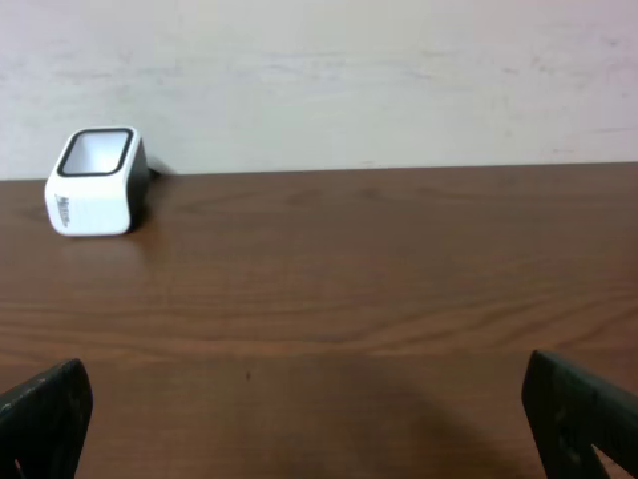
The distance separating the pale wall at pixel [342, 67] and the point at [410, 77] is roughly 8 centimeters.
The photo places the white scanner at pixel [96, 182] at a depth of 43 centimeters.
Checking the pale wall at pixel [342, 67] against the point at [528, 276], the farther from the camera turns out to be the pale wall at pixel [342, 67].
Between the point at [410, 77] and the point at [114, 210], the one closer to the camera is the point at [114, 210].
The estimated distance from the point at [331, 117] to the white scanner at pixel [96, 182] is 29 centimeters.
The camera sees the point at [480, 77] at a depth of 53 centimeters.
